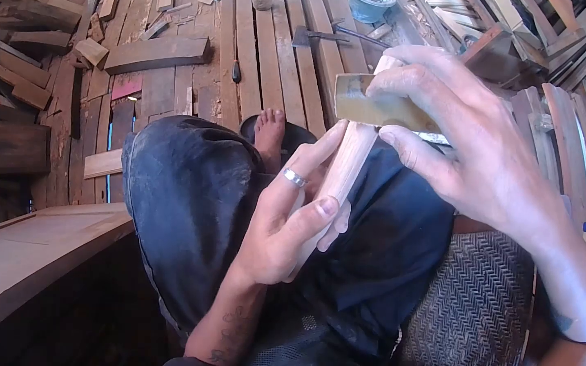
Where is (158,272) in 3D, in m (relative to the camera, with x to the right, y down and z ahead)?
(-0.177, 0.115, 0.279)

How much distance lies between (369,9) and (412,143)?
4.781 feet

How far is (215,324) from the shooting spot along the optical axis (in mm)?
259

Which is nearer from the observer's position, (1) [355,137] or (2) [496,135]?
(2) [496,135]

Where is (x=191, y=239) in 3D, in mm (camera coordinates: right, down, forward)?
(-115, 63, 264)

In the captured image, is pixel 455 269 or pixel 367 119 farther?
pixel 455 269

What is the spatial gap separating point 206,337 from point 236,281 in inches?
4.85

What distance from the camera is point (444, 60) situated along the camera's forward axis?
13.0cm

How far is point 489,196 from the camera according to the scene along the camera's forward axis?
0.394ft

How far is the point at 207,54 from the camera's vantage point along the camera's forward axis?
3.378ft

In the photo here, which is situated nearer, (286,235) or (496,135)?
(496,135)

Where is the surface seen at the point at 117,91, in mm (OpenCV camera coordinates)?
(-908, -483, 1002)

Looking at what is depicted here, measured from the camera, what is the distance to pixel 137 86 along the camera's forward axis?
3.336 feet

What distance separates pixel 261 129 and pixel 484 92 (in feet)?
2.292

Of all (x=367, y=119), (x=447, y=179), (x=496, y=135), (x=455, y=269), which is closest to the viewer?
(x=496, y=135)

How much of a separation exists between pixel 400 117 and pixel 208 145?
19.5cm

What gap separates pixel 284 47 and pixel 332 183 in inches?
38.42

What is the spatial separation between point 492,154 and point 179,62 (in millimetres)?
1278

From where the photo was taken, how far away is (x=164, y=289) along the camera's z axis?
29.0cm

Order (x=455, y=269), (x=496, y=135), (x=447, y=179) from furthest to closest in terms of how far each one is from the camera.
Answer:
1. (x=455, y=269)
2. (x=447, y=179)
3. (x=496, y=135)

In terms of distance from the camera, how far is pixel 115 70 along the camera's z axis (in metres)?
0.994

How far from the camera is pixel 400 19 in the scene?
3.757 ft

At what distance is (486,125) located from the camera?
0.352 ft
